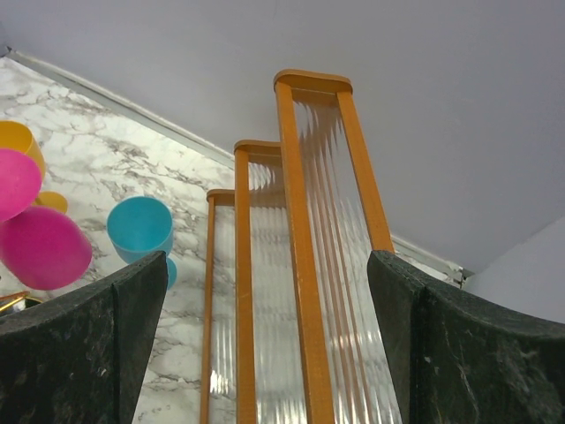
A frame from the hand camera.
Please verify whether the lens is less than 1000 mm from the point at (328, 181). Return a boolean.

true

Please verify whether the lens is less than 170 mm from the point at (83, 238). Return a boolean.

false

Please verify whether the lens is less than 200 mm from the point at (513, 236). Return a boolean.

false

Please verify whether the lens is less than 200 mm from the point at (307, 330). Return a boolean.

false

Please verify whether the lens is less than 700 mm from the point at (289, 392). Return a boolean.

true

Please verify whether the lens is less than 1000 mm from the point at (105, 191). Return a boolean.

true

